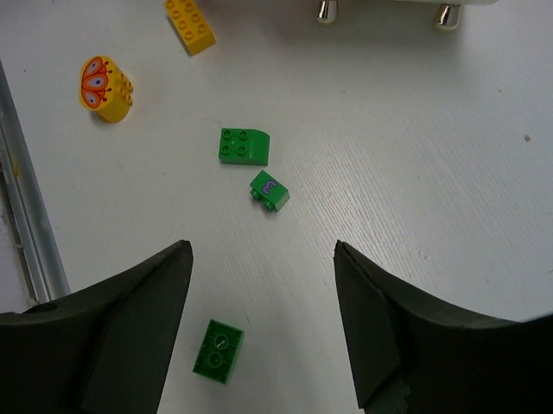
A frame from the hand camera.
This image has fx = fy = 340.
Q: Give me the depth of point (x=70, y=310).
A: 73 mm
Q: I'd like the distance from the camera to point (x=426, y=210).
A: 325 mm
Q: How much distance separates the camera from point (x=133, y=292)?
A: 90 mm
